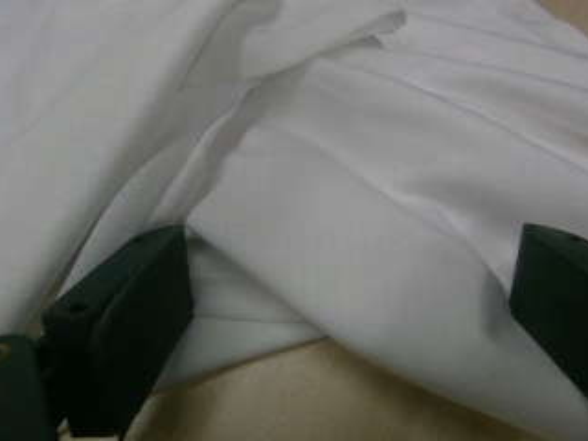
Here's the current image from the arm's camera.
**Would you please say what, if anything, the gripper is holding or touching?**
It seems to be touching white fabric

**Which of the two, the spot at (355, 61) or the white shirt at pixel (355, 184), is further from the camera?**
the spot at (355, 61)

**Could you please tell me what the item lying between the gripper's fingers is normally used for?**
Most likely wearing, as clothing

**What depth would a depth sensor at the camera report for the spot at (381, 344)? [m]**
~0.082 meters

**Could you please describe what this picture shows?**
A crumpled piece of white fabric, possibly a shirt, lies on a light wood-coloured surface, with the dark fingers of a gripper at the left and right edges.

